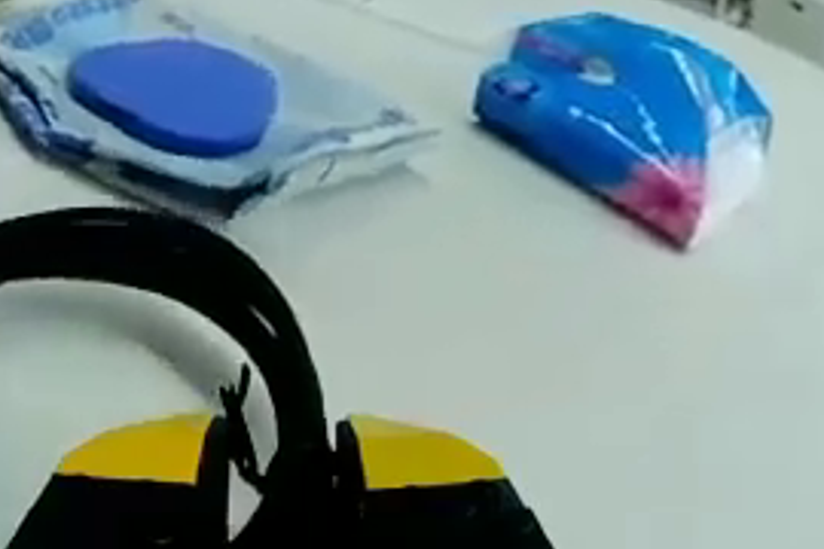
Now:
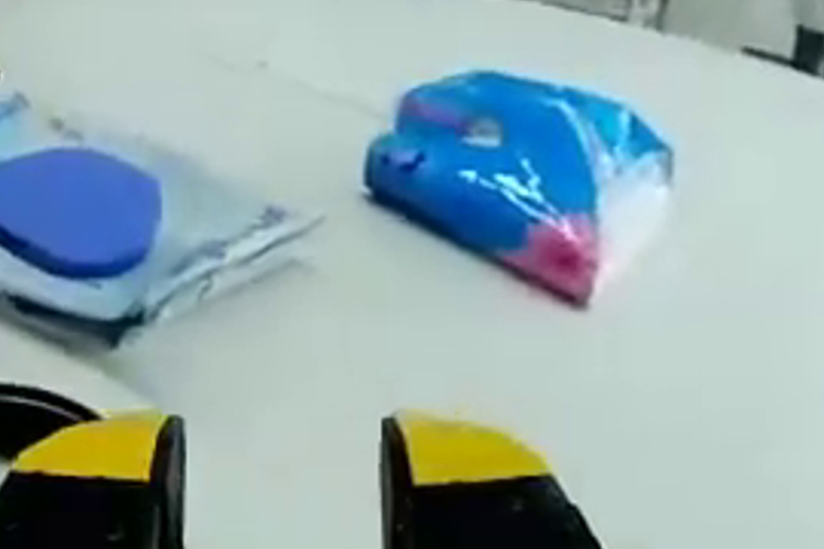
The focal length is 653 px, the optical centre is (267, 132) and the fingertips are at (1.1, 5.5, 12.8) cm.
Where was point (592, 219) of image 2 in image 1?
[700, 164]
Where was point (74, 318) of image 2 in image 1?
[188, 186]
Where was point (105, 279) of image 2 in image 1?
[217, 157]
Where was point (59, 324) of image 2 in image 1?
[170, 193]
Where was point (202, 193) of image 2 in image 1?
[322, 88]
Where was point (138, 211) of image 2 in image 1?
[253, 102]
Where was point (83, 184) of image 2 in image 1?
[196, 71]
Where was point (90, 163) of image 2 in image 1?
[203, 54]
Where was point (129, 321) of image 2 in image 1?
[250, 189]
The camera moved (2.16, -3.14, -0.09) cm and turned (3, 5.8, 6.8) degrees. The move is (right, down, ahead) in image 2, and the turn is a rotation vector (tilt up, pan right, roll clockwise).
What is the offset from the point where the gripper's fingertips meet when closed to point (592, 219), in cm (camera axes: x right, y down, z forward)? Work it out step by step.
Same point in image 1: (700, 164)
Lens distortion: too large to triangulate
Depth ≈ 24.5 cm
Right of the camera ≈ 13.5 cm
Down from the camera ≈ 3.6 cm
Offset = (right, down, depth) − fingertips = (13.5, 3.6, 24.5) − (1.1, 5.5, 12.8) = (12.4, -1.9, 11.7) cm
Is that point where the fingertips would close? no
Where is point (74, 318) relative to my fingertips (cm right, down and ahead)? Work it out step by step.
Same point in image 1: (188, 186)
Lens distortion: too large to triangulate
Depth ≈ 21.3 cm
Right of the camera ≈ -6.7 cm
Down from the camera ≈ 6.5 cm
Offset = (right, down, depth) − fingertips = (-6.7, 6.5, 21.3) − (1.1, 5.5, 12.8) = (-7.8, 1.0, 8.5) cm
Is that point where the fingertips would close? no
